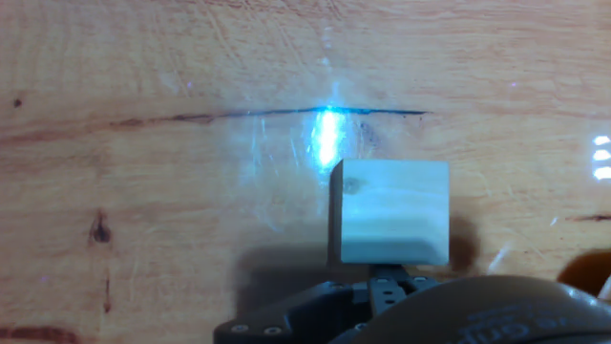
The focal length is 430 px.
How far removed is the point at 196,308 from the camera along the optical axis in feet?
0.74

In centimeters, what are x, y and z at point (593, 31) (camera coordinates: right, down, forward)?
(16.4, -8.3, 25.1)

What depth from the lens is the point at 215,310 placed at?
227 mm

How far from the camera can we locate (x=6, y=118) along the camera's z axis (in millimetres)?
231

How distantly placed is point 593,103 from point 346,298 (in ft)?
0.67

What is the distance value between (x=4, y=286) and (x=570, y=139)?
0.32 meters

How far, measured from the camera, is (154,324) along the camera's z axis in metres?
0.22

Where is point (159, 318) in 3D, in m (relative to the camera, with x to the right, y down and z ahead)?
(-0.079, 0.075, 0.225)

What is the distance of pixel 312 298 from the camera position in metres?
0.13

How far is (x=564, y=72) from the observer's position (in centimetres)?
24.8

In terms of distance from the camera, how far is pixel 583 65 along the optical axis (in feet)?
0.82

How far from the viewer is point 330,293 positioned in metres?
0.13

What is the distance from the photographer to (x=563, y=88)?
24.8 centimetres

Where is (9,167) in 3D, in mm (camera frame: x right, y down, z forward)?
(-159, -3, 228)
